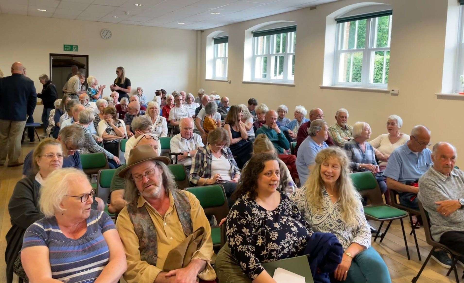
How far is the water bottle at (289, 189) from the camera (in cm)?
321.1
